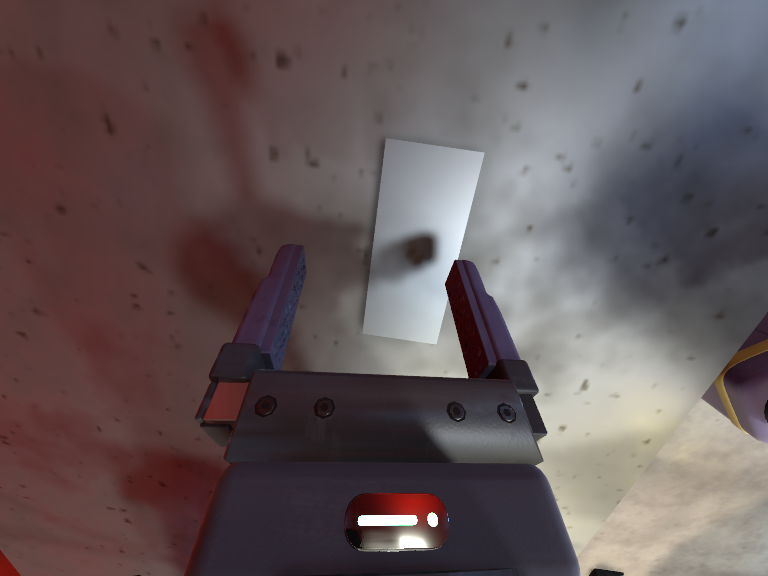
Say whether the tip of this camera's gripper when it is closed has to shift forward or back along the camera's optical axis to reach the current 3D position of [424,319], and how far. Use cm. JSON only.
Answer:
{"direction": "forward", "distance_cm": 4.4}

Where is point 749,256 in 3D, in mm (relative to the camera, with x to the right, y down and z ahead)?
(207, -18, 154)

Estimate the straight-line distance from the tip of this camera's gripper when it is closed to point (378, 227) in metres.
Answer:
0.033

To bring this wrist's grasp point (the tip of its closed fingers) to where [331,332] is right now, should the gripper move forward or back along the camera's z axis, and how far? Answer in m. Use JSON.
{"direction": "forward", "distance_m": 0.059}

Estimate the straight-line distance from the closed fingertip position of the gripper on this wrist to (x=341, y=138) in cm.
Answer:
7.2

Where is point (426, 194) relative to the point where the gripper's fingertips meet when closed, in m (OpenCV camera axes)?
(0.025, -0.039, 0.015)

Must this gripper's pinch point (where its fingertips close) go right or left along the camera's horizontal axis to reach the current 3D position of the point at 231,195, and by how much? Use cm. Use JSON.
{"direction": "left", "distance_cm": 8.6}

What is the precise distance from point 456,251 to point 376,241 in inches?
1.83

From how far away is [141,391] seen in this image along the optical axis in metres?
0.222

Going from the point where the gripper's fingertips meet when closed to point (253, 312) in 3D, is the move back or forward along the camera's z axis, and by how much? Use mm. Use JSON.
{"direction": "back", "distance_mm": 40}

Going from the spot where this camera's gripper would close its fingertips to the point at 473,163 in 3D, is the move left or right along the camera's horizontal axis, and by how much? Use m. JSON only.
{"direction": "right", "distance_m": 0.048}

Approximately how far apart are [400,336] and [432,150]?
0.112m

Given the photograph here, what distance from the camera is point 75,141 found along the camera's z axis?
150 millimetres

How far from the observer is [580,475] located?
231mm

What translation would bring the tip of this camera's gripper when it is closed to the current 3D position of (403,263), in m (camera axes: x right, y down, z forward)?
(0.014, -0.004, 0.031)

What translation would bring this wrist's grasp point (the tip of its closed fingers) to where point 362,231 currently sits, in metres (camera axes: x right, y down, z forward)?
(-0.011, -0.023, 0.031)

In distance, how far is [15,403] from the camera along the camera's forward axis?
0.236 meters

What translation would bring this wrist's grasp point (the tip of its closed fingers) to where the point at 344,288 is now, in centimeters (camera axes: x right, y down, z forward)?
(-2.3, 1.1, 4.6)

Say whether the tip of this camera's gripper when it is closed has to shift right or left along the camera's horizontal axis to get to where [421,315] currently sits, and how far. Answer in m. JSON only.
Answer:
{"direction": "right", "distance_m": 0.026}

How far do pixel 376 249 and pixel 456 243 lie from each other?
0.151 feet
